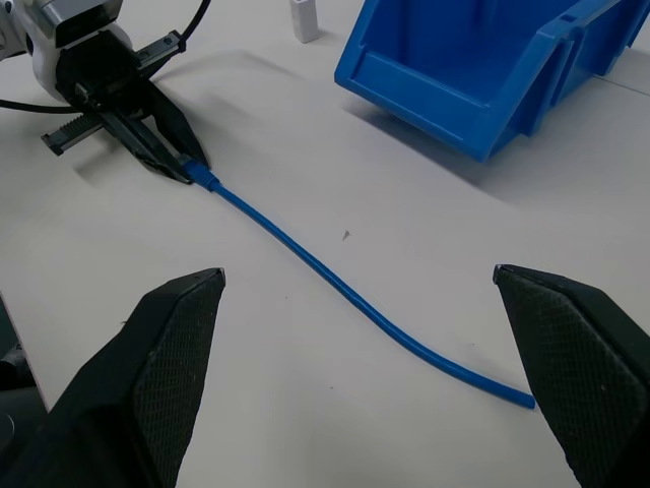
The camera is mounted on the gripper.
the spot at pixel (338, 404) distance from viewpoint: 16.5 centimetres
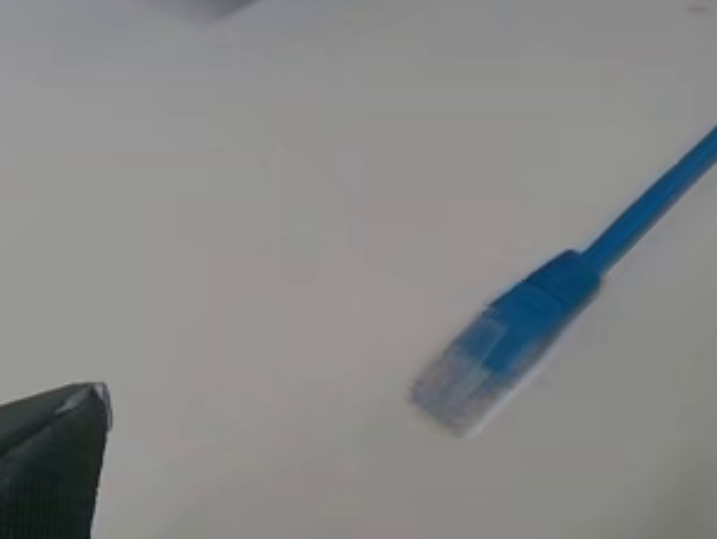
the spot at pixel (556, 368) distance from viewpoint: 16.1 centimetres
